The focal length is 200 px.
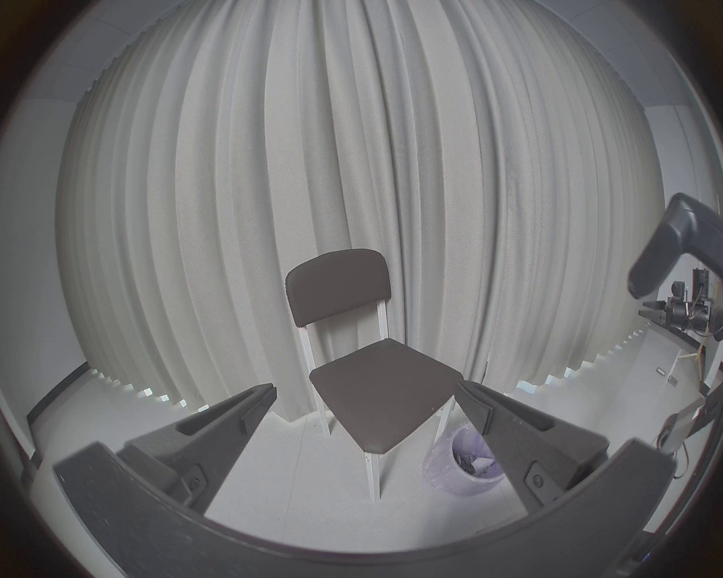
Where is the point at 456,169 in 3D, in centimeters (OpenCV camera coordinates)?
(33.0, -40.9, 56.1)

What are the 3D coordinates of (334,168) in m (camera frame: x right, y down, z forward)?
(-0.091, -0.432, 0.625)

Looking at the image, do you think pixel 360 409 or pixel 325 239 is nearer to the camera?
pixel 360 409

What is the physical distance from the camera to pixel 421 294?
642mm

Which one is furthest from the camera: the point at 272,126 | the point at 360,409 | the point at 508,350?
the point at 508,350

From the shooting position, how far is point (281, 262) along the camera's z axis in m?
0.673

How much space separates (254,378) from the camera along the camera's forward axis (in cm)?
80.6

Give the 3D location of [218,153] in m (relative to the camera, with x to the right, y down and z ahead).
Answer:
(-0.521, -0.499, 0.527)

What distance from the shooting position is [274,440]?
72.8 centimetres

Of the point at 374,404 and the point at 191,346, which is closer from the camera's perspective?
the point at 374,404

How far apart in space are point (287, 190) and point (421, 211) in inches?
17.46

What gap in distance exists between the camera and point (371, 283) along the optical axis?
2.300ft

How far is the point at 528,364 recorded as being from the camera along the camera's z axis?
0.822 metres

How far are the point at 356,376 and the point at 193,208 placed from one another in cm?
81.5

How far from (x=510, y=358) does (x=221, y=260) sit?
4.048ft

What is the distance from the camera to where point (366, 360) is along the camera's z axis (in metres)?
0.655

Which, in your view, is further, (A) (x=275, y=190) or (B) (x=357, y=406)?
(A) (x=275, y=190)

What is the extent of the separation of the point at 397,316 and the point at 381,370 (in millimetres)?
227

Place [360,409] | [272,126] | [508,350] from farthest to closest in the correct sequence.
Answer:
[508,350], [272,126], [360,409]

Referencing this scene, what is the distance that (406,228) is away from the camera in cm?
62.1

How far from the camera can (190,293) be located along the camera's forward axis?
0.588 metres

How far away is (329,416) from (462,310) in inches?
31.92

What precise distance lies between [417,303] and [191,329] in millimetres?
933
